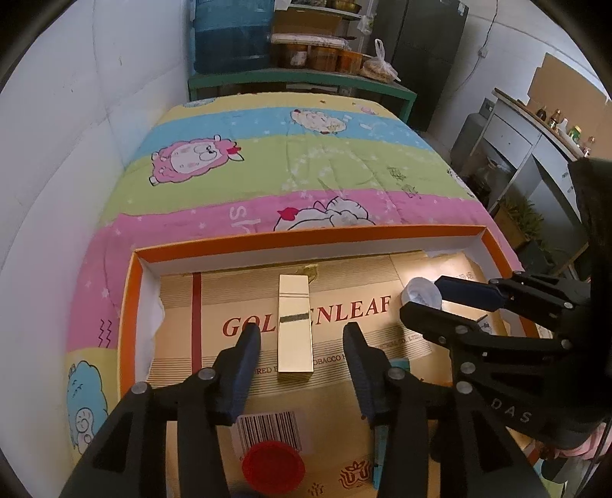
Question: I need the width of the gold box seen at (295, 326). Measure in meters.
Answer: About 0.018 meters.

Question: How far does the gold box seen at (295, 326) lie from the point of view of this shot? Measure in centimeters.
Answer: Somewhere near 12.2 centimeters.

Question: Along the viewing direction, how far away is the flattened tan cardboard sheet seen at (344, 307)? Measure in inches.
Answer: It's 6.0 inches away.

